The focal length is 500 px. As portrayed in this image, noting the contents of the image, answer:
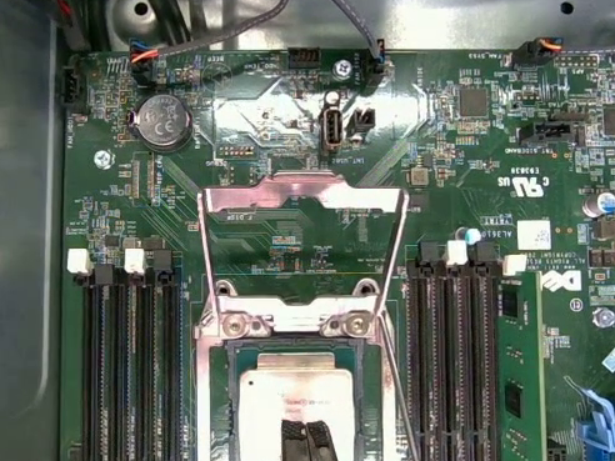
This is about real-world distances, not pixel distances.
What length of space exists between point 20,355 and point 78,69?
0.108 m

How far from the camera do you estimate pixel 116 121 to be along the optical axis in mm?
191

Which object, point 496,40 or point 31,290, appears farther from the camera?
point 496,40

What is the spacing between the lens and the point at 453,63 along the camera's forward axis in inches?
7.95

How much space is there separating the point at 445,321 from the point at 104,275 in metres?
0.127

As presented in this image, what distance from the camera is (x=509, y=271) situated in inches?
7.02

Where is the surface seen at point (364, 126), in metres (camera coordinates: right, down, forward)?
(0.021, -0.039, 0.189)

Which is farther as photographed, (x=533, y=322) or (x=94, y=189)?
(x=94, y=189)

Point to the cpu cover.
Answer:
(303, 194)

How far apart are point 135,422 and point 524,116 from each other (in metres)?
0.193

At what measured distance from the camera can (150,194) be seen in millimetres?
190

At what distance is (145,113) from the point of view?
18.6 centimetres

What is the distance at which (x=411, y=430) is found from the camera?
0.189 metres

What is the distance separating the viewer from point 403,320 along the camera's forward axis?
7.56 inches

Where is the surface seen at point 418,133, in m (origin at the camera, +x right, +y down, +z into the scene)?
(0.044, -0.039, 0.199)

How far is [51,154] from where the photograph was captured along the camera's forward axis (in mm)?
183

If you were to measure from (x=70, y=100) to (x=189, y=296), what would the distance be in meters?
0.087

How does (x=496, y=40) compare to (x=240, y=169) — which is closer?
(x=240, y=169)
